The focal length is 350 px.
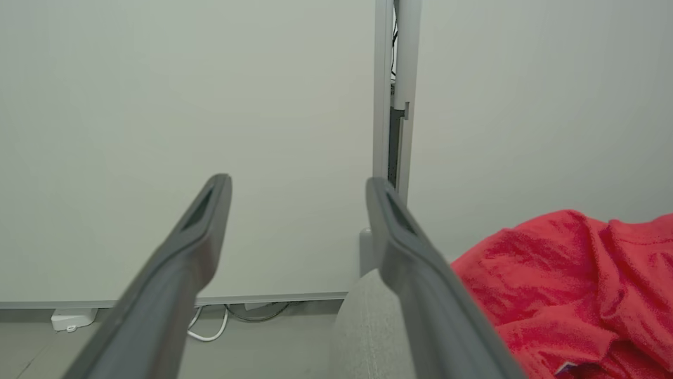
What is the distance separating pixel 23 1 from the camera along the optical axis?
508 millimetres

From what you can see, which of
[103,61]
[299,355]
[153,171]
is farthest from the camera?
[299,355]

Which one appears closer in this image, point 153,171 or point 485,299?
point 485,299

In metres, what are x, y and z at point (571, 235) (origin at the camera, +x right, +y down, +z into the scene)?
(0.173, 0.034, 0.271)

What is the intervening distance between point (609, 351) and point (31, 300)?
1050 millimetres

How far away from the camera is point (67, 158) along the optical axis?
62.4 cm

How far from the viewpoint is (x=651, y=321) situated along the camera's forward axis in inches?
8.27

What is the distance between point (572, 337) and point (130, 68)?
2.287 ft

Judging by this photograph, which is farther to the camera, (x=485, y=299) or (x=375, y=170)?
(x=375, y=170)

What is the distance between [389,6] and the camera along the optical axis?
1.913 ft

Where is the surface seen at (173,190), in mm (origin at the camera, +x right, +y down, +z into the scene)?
(-335, 4, 675)

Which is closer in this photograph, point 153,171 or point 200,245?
point 200,245

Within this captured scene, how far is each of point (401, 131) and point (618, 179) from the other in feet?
1.575

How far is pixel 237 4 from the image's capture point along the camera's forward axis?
55.3 centimetres

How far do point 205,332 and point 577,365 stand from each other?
760 millimetres

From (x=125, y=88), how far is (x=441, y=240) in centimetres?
71.1

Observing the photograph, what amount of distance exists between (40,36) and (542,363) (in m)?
0.815

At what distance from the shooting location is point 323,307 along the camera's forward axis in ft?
2.878

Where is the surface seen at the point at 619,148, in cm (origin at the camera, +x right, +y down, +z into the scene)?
(57.0, -8.4, 72.7)

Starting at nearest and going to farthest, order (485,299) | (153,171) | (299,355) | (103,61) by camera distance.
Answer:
(485,299), (103,61), (153,171), (299,355)

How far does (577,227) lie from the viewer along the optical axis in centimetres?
27.2

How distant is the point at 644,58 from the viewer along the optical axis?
65.4 centimetres

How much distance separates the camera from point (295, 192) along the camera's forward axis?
0.703 m
